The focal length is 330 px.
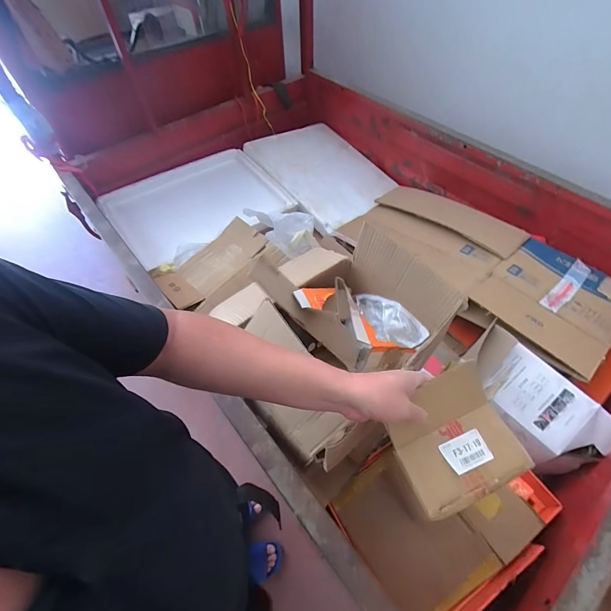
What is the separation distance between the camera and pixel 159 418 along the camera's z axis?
0.315 metres

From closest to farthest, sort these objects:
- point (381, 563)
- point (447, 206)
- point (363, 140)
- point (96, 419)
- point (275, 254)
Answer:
point (96, 419) < point (381, 563) < point (275, 254) < point (447, 206) < point (363, 140)

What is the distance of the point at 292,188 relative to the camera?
130.2cm

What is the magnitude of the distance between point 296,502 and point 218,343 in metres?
0.291

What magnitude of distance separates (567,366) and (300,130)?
131.7cm

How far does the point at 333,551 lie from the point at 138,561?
0.340 meters

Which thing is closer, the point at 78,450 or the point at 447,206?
the point at 78,450

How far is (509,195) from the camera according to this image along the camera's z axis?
1079 millimetres

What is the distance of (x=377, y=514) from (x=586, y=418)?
0.481 meters

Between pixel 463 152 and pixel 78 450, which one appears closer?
pixel 78 450

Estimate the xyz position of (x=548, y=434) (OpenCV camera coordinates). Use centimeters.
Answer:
(50.3, 26.7, 68.1)

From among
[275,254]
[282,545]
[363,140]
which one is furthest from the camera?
[363,140]

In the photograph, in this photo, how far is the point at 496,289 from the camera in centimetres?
88.6

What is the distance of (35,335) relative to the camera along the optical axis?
23.1 cm

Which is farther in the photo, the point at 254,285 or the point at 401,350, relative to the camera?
the point at 254,285

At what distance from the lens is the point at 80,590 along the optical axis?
187 millimetres

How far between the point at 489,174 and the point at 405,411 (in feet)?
3.349

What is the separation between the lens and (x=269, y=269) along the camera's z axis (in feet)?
2.138

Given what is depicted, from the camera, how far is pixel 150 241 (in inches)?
48.94

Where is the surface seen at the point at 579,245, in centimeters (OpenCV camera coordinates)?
(84.4, -18.5, 101.1)

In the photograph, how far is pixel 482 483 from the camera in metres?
0.418

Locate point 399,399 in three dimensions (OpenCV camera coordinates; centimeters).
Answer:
(11.0, 11.0, 38.4)

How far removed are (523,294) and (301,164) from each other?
94.8 cm
